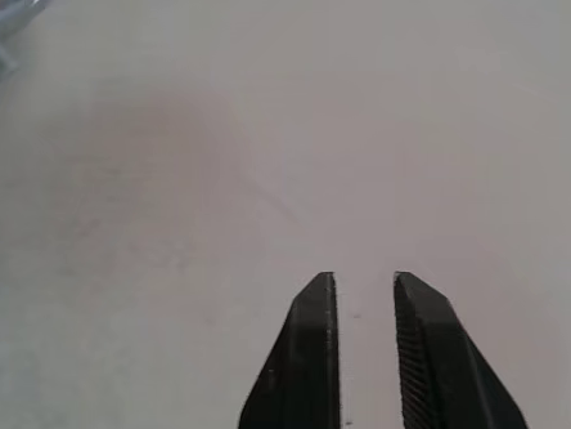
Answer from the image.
Camera-to-point 3,378 range, in centimeters? Format: JSON
Answer:
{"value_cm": 13.9}
Point 412,384 or point 145,406: which one is nearer the camera? Format: JSON
Answer:
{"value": "point 412,384"}
How far back is point 23,237 relative to point 468,375, as seen by the camera, in centimeters? Format: JSON
Answer:
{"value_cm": 8.3}
